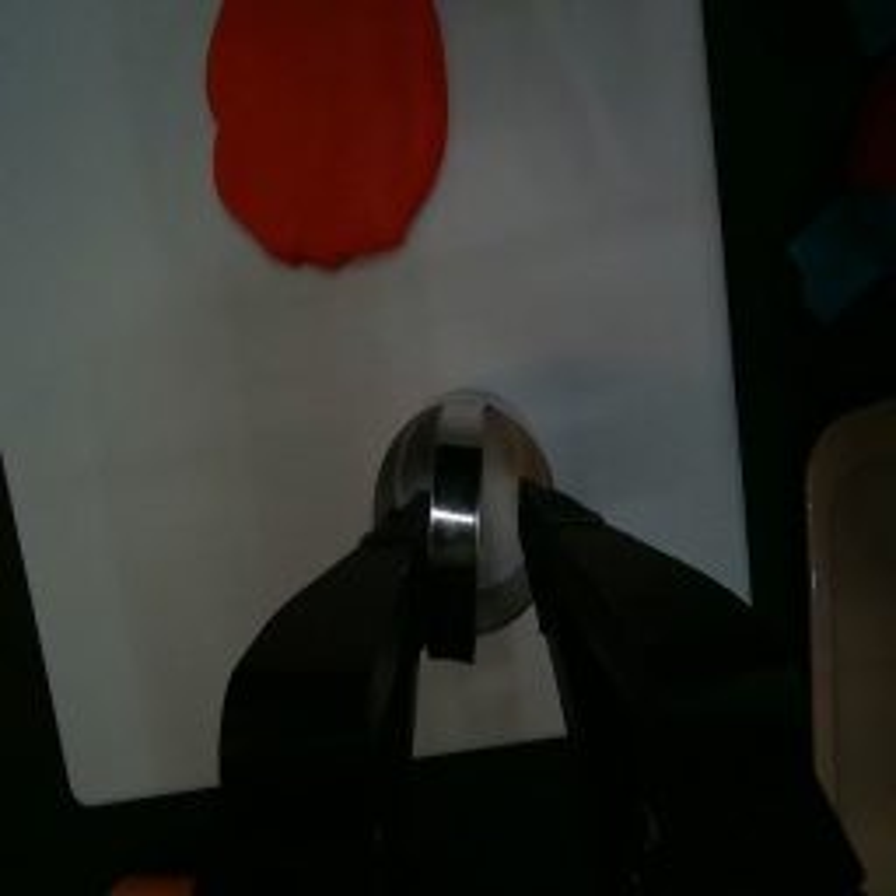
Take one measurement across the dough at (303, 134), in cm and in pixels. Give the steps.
Physical size ≈ 8.0 cm
Opposite edges: (215, 134), (446, 134)
Apparent size = 446 - 215 = 231 px
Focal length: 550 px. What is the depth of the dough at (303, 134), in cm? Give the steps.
Depth = focal length · physical size / apparent size = 550 · 8.0 / 231 = 19.0 cm
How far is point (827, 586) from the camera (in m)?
0.184
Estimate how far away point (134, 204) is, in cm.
19.6
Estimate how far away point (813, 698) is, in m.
0.188
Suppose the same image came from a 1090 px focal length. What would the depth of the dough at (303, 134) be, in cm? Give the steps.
Depth = focal length · physical size / apparent size = 1090 · 8.0 / 231 = 37.7 cm
